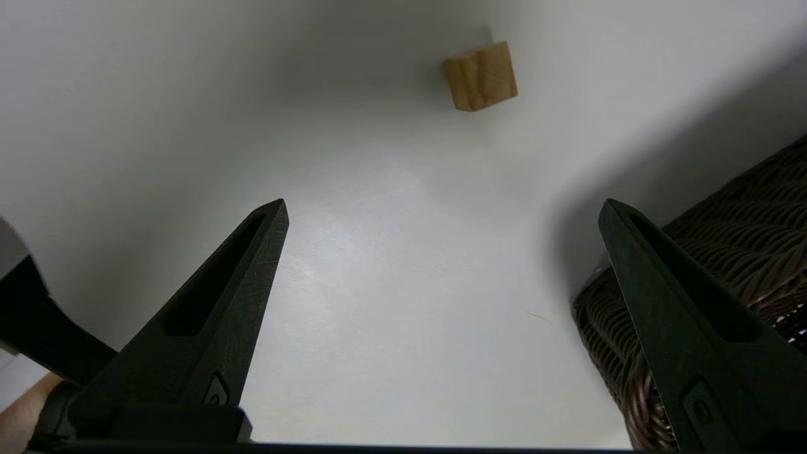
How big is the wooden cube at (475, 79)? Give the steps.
True size ≈ 3.1 cm
Endpoints: (450, 88), (512, 68)
Apparent size = √((512 − 450)² + (88 − 68)²) = 65 px
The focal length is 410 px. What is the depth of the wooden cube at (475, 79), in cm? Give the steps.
Distance from the camera = focal length × true size ÷ apparent size = 410 × 3.1 ÷ 65 = 19.6 cm
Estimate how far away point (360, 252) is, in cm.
23.6
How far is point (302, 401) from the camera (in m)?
0.260
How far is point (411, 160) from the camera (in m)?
0.225
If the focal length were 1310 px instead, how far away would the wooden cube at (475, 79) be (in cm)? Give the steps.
Distance from the camera = focal length × true size ÷ apparent size = 1310 × 3.1 ÷ 65 = 62.5 cm
